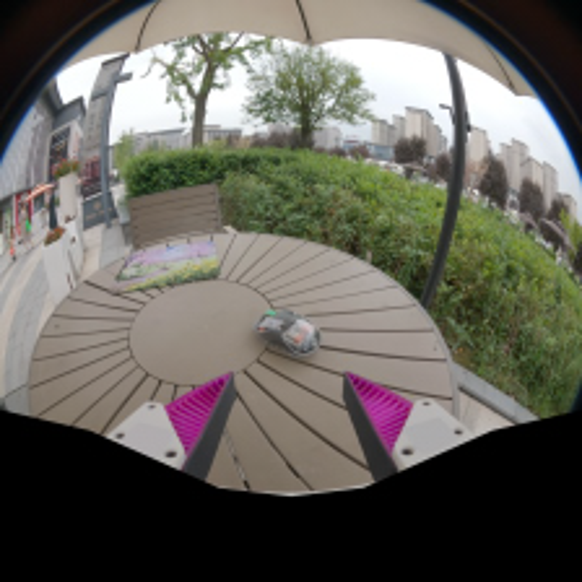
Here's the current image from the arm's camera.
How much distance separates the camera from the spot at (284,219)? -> 2438 mm
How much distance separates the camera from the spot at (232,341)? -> 318 mm
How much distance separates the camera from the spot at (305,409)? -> 235 mm
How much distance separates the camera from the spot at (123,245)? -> 2546 mm
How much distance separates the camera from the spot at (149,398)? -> 216 mm
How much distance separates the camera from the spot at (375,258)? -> 1707 mm
